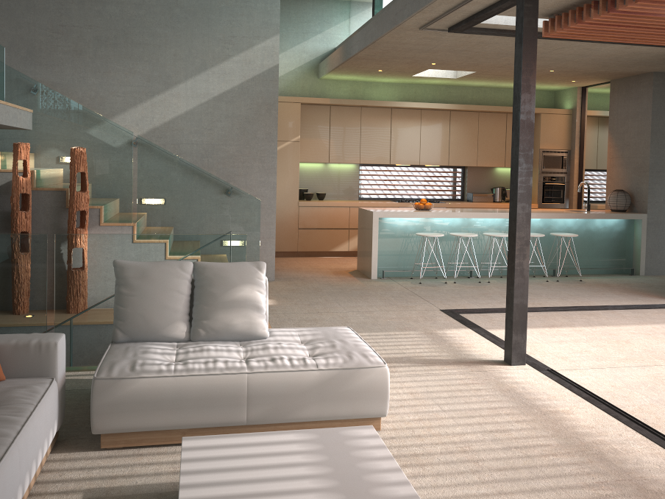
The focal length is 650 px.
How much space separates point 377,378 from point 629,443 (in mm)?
1443

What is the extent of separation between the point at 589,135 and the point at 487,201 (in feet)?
7.32

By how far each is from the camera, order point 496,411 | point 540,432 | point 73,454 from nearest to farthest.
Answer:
point 73,454 < point 540,432 < point 496,411

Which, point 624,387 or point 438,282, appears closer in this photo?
point 624,387

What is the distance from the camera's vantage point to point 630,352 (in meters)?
5.59

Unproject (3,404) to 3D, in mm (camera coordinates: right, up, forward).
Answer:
(-1469, -686, 2986)

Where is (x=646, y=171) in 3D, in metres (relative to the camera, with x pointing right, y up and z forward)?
(4.57, 1.13, 9.38)

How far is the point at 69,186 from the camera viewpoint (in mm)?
6342

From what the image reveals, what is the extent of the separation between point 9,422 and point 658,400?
12.9 feet

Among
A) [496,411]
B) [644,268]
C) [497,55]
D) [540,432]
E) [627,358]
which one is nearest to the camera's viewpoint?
[540,432]

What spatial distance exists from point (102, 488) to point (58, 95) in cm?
452

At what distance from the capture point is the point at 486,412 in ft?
13.5

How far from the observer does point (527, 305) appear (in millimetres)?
5032

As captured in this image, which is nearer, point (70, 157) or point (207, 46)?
point (70, 157)

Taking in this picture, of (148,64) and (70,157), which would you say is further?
(148,64)

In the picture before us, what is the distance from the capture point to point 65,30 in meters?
7.52

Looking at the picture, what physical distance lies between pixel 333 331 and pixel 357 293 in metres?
3.34

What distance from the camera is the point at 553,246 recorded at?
368 inches

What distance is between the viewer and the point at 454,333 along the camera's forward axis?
236 inches

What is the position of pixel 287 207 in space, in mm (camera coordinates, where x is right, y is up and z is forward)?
(-724, 680, 10383)

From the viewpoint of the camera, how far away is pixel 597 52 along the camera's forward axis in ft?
25.4

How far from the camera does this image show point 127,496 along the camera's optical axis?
3032 millimetres

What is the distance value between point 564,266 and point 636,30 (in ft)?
13.9
